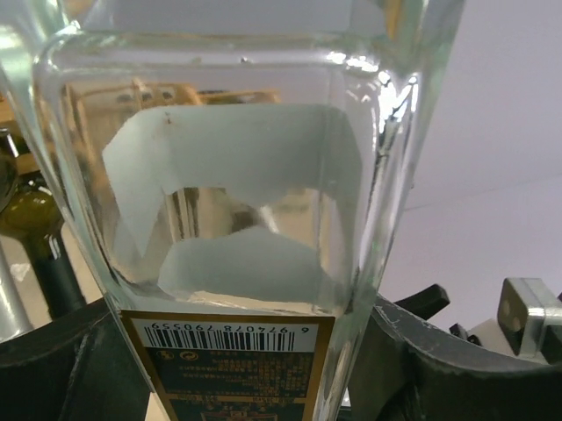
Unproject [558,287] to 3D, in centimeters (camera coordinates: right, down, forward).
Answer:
(59.3, 16.4, 81.8)

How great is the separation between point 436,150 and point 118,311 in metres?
0.94

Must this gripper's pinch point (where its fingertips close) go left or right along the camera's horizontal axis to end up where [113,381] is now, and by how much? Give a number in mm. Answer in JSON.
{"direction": "left", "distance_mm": 29}

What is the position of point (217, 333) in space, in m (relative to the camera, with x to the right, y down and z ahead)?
(-0.014, 0.027, 0.083)

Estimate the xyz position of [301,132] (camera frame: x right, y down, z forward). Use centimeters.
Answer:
(0.3, -1.3, 6.3)

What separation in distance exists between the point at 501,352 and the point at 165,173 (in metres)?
0.29

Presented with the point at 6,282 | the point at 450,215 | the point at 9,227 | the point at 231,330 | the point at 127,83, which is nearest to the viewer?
the point at 127,83

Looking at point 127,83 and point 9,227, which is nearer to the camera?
point 127,83

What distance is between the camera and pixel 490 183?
0.99m

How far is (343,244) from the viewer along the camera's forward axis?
7.5 cm

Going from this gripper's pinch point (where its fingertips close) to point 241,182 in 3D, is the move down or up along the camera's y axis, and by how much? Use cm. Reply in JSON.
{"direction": "up", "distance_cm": 3.0}

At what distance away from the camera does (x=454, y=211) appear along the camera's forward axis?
104.2cm

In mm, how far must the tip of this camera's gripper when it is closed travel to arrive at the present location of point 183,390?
57

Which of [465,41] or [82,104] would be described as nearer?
[82,104]

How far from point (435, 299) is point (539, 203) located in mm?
800

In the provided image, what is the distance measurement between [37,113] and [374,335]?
0.09m

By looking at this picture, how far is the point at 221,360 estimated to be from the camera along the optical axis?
3.48 inches

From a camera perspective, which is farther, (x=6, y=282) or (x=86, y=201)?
(x=6, y=282)

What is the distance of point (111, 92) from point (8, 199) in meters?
0.20

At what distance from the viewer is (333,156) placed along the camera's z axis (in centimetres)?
6.5

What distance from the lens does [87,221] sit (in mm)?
70

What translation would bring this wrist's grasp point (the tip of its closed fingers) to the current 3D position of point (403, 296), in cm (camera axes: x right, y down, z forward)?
(33.0, 19.8, 84.6)

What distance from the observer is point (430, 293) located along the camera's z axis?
0.32m

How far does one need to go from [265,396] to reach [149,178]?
66mm

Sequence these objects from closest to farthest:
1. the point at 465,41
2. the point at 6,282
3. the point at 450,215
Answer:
the point at 6,282 < the point at 465,41 < the point at 450,215

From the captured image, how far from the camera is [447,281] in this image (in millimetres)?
953

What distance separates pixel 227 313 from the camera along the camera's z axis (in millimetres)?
80
